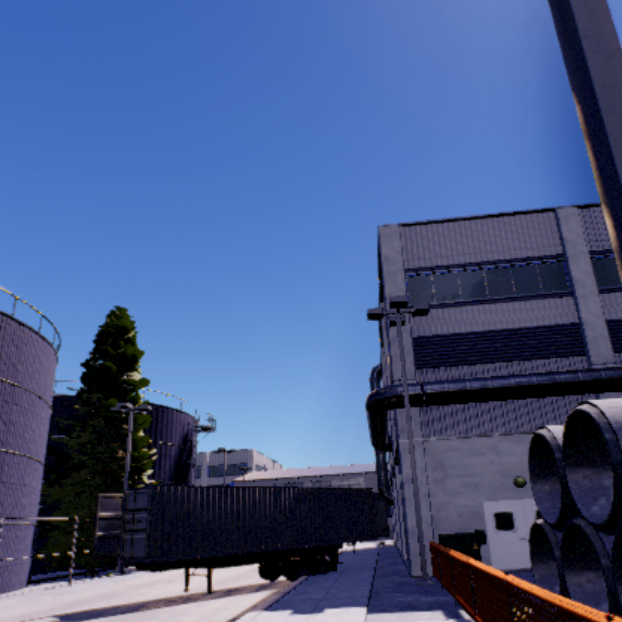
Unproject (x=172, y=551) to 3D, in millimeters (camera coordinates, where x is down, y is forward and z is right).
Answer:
(8018, 15132, -4558)

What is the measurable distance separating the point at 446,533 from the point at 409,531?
1430 millimetres

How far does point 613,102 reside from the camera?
222 centimetres

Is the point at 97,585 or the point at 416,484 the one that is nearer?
the point at 416,484

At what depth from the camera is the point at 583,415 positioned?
758cm

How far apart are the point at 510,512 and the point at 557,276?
10371mm

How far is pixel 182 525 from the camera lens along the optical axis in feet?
51.3

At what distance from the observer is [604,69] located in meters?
2.31

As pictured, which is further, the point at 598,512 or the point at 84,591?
the point at 84,591

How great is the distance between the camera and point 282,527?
18110mm

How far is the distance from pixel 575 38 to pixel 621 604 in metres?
7.26

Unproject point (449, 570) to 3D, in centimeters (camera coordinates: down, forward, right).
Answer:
(685, 1151, 366)

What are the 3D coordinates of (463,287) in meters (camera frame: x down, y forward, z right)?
(-0.91, 21.16, 6.83)

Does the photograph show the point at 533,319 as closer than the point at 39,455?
Yes

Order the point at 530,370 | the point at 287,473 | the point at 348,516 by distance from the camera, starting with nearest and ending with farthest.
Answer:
the point at 530,370 < the point at 348,516 < the point at 287,473

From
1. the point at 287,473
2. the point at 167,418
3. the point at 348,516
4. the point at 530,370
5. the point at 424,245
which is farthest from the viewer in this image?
the point at 287,473

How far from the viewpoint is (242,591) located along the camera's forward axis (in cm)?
1669

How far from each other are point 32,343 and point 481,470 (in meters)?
22.1

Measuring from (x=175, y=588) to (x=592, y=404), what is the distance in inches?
738

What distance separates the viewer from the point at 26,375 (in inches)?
938

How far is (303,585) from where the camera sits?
15.1 metres

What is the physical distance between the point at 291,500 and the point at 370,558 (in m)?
9.32

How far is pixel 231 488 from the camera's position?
57.0ft
